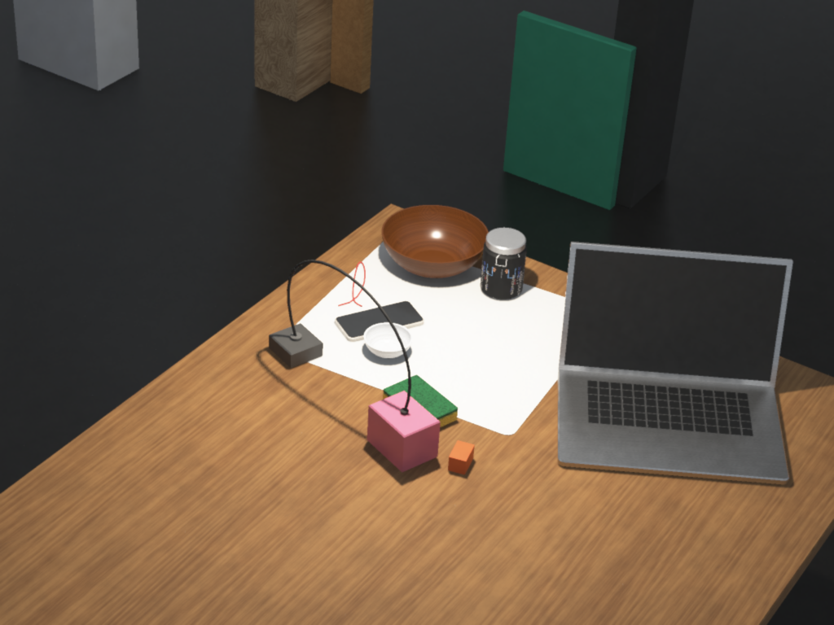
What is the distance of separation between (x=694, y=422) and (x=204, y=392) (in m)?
0.791

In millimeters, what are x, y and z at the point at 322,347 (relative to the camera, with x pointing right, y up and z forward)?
(-158, -59, 2927)

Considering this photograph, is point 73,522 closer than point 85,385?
Yes

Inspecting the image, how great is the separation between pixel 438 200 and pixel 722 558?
100.31 inches

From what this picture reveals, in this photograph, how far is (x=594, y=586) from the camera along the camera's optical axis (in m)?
2.524

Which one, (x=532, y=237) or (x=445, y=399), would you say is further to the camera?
(x=532, y=237)

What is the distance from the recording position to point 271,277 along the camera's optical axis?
15.253 ft

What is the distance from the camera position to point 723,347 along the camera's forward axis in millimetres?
2897

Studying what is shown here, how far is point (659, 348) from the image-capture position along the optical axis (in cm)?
290.3

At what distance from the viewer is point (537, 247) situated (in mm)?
4834

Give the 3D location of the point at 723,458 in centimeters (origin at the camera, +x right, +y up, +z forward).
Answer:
(48.1, -22.9, 275.5)

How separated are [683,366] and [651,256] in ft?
0.652

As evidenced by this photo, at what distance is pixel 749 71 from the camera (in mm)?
5778

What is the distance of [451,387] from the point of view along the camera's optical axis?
288.7 cm

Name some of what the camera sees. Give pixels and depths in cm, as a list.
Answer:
- phone (374, 316): 302.6 cm

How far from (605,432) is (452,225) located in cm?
60.7

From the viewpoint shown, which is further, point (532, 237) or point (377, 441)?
point (532, 237)

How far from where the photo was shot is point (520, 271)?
10.098ft
